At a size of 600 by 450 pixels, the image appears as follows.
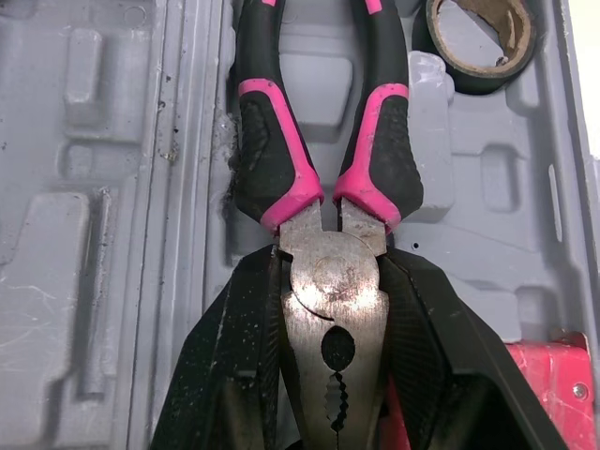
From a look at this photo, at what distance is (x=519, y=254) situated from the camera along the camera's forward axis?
0.117 metres

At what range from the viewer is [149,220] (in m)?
0.098

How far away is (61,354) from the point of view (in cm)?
9.1

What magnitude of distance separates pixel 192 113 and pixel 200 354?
7.3 centimetres

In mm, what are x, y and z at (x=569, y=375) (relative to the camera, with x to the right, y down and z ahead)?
(75, 42, 101)

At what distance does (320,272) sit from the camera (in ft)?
0.274

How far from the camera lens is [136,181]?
0.333 ft

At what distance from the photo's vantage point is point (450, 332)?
0.202 ft

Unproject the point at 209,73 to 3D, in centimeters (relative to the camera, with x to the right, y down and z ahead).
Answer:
(-2.8, -4.7, 11.2)

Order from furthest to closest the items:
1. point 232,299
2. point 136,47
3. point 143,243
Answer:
point 136,47 → point 143,243 → point 232,299

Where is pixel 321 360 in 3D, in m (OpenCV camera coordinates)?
(0.004, 0.029, 0.079)

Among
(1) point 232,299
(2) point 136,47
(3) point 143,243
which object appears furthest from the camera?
(2) point 136,47

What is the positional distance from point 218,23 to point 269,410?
113 mm

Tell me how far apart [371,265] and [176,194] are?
0.185 feet

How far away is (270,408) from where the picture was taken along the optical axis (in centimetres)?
6.7

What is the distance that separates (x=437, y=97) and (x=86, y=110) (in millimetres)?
111

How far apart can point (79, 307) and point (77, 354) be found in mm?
12

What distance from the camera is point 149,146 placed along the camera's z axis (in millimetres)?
101

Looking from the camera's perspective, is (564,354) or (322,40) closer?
(564,354)

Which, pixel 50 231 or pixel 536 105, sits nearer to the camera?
pixel 50 231

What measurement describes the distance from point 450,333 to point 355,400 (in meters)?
0.029

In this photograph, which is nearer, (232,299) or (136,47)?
(232,299)

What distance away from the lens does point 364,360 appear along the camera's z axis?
79 mm
